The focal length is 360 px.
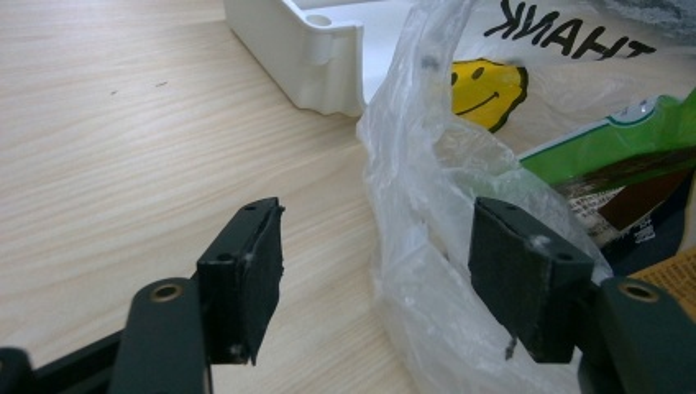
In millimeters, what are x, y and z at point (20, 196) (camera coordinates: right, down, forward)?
(-183, -1, 198)

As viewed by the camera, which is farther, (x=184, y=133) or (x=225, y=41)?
(x=225, y=41)

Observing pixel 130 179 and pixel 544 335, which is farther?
pixel 130 179

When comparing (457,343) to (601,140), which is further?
(457,343)

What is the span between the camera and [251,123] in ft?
0.872

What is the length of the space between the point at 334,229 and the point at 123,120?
167mm

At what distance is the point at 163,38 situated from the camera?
316 millimetres

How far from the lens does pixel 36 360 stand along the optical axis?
151 mm

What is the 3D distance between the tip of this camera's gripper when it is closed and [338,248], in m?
0.101

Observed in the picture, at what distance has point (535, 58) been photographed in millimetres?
265

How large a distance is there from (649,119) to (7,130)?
13.42 inches

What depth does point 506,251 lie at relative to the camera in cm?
8.3

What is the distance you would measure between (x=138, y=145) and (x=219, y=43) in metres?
0.142

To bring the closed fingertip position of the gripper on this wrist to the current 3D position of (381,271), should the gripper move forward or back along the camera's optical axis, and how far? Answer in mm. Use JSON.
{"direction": "forward", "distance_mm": 80}

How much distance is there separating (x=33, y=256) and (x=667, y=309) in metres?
0.243

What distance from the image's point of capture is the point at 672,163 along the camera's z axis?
13.3 cm

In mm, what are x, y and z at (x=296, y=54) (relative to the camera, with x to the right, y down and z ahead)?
(-36, -98, 243)

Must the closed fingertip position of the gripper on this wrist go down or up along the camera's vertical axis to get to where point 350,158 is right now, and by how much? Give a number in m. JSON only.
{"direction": "up", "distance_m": 0.036}

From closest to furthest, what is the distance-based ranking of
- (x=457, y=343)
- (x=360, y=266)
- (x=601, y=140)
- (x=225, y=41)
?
(x=601, y=140)
(x=457, y=343)
(x=360, y=266)
(x=225, y=41)

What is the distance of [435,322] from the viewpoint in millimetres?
170

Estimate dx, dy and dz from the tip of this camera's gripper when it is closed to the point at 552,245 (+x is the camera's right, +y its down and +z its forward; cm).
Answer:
(3.3, 0.2, -4.0)

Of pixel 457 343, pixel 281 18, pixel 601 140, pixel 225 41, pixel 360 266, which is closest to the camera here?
pixel 601 140

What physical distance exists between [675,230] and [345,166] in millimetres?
177

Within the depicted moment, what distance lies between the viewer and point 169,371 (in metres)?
0.050

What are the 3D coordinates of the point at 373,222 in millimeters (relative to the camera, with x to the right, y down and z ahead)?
(16, 16, 228)

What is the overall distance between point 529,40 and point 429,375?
0.229 metres

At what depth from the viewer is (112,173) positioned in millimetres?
217
